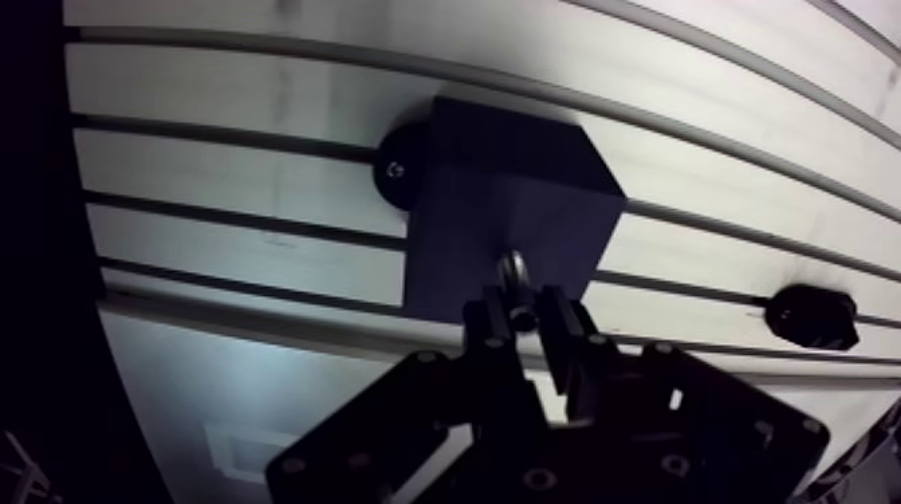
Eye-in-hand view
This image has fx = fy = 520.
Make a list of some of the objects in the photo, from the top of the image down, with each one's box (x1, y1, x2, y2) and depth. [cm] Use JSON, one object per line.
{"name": "dark blue box", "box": [404, 98, 626, 323], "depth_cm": 18.0}
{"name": "black plastic part", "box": [373, 122, 430, 212], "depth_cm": 23.8}
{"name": "black plastic part", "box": [764, 284, 859, 351], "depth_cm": 30.0}

